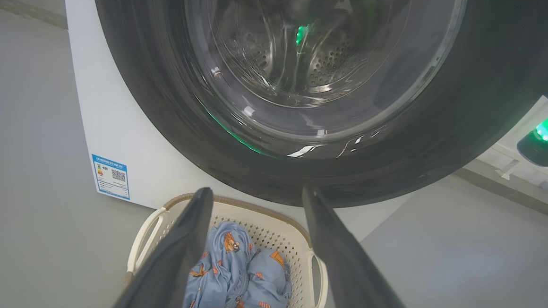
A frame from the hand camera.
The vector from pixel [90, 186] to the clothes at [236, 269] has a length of 15.1 inches.
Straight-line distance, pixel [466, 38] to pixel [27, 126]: 34.8 inches.
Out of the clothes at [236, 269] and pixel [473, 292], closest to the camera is the clothes at [236, 269].
